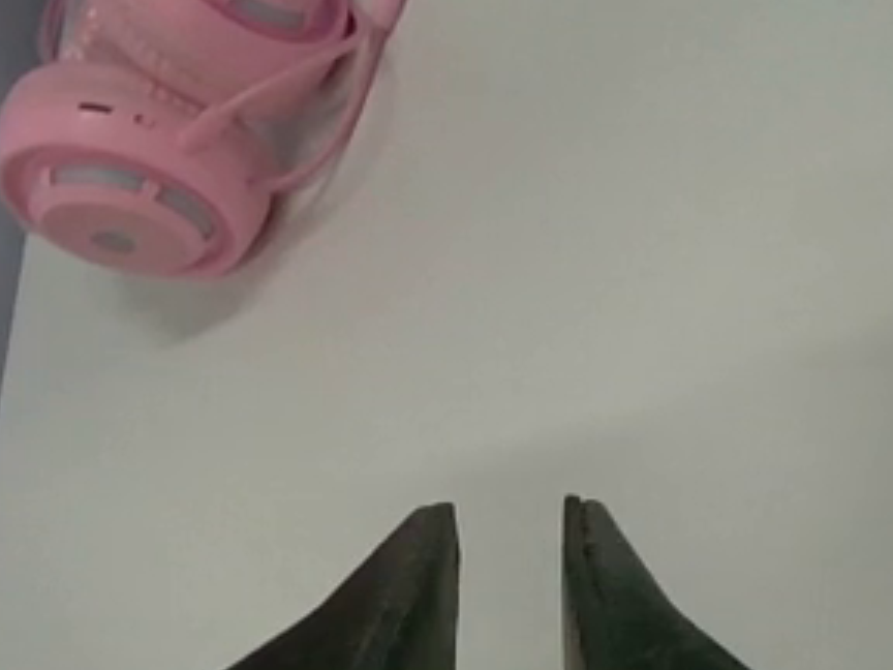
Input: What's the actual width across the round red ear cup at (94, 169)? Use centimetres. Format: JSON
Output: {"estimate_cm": 9.6}
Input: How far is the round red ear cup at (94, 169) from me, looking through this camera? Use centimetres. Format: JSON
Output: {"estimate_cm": 42.9}
